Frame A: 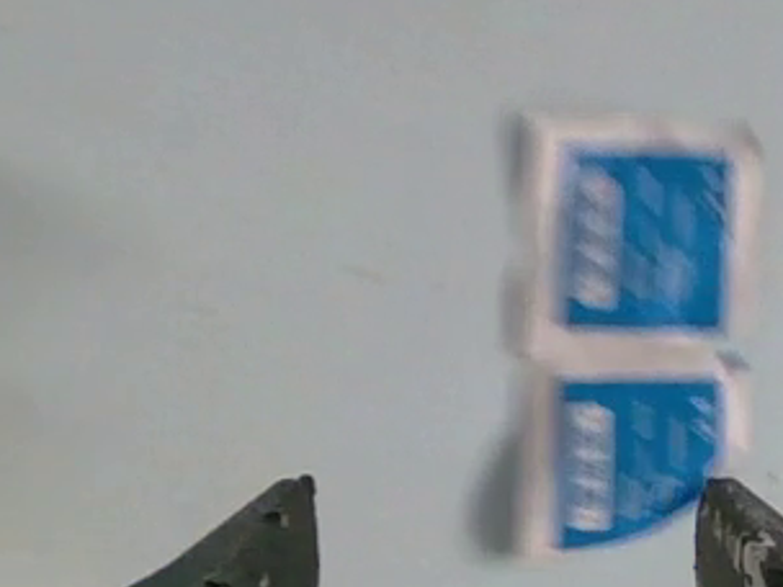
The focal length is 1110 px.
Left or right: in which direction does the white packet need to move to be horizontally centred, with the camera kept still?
left
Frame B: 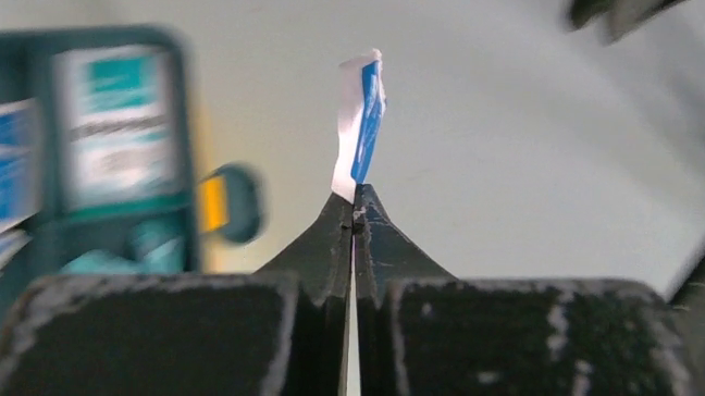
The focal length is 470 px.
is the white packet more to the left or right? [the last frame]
left
